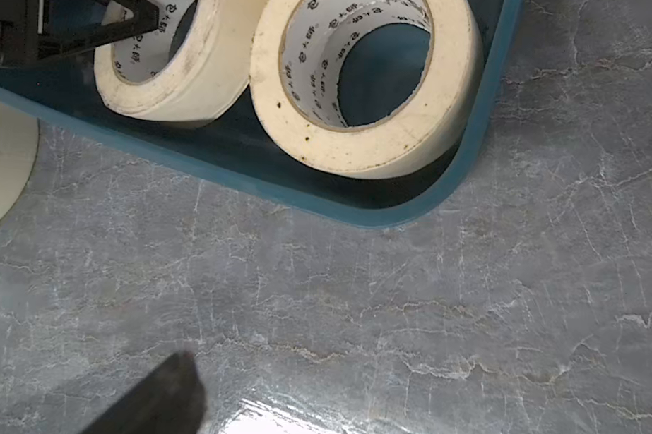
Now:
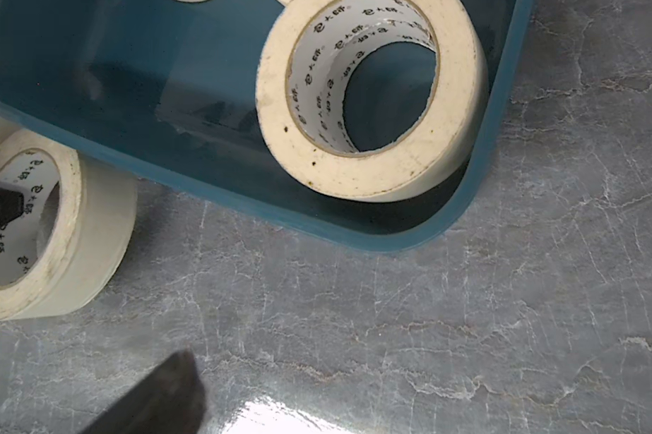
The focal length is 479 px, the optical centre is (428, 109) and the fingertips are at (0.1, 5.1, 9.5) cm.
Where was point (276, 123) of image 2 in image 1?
[269, 99]
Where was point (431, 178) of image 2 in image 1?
[426, 154]
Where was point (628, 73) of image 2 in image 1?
[624, 52]
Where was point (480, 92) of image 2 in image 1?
[475, 65]
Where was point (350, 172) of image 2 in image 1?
[343, 147]
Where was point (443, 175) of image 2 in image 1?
[438, 152]
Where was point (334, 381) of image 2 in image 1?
[328, 362]
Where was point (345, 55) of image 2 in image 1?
[340, 35]
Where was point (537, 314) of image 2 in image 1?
[532, 293]
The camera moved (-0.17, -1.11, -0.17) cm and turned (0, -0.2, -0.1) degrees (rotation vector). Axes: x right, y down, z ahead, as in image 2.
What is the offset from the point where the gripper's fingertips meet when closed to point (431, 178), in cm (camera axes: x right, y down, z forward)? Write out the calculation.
In image 1: (426, 154)
Lens distortion: small
Without the rotation = (426, 154) rotated by (0, 0.2, 0.1) degrees = (428, 154)
Shift in y = 154 - 178 = -24 px
Pixels from centre = 154 - 109 = 45 px
Depth = (focal length × move down - pixels from centre × move ahead) / shift = (479 × (-1.11) - 45 × (-0.17)) / (-24) = (-531.69 - (-7.65)) / (-24) = -524.04 / (-24) = 21.8 cm
Right of the camera ≈ 0.1 cm
Down from the camera ≈ 2.9 cm
Offset = (right, down, depth) - fingertips = (0.1, 2.9, 21.8) - (0.1, 5.1, 9.5) = (0.0, -2.2, 12.3) cm
Between the fingers? no
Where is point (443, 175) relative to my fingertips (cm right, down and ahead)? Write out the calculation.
In image 1: (438, 152)
Lens distortion: small
Without the rotation = (438, 152) rotated by (0, 0.2, 0.1) degrees = (440, 152)
Shift in y = 152 - 175 = -23 px
Pixels from centre = 152 - 109 = 43 px
Depth = (focal length × move down - pixels from centre × move ahead) / shift = (479 × (-1.11) - 43 × (-0.17)) / (-23) = (-531.69 - (-7.31)) / (-23) = -524.38 / (-23) = 22.8 cm
Right of the camera ≈ 0.7 cm
Down from the camera ≈ 2.9 cm
Offset = (right, down, depth) - fingertips = (0.7, 2.9, 22.8) - (0.1, 5.1, 9.5) = (0.6, -2.2, 13.3) cm
Between the fingers? no
